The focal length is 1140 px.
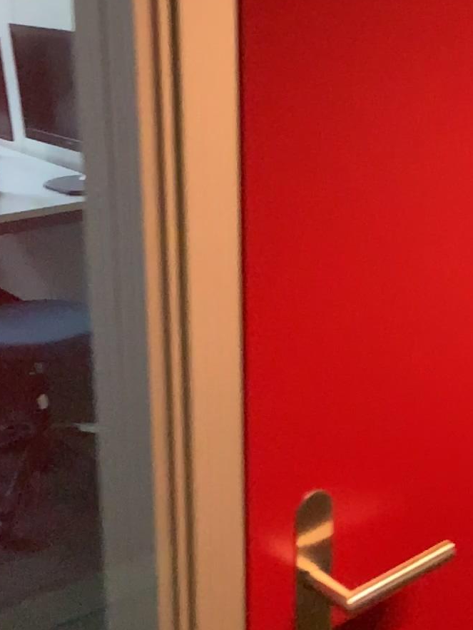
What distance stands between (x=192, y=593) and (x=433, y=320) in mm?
318

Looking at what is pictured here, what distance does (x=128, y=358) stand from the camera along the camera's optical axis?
0.85m

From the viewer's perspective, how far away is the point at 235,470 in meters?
0.91

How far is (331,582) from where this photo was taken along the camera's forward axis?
3.33 feet

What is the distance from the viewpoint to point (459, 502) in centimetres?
111

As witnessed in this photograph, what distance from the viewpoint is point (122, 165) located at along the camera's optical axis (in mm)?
805

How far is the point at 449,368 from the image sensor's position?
105cm

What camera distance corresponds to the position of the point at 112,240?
837 millimetres

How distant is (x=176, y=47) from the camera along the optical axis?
789 mm

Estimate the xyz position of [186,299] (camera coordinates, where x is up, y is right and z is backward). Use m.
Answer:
(0.01, -0.04, -0.85)

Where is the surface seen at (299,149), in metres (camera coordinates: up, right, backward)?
(0.13, 0.05, -0.87)

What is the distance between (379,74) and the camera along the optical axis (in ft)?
2.95

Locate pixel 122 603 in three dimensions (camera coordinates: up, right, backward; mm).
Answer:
(-233, -91, -929)
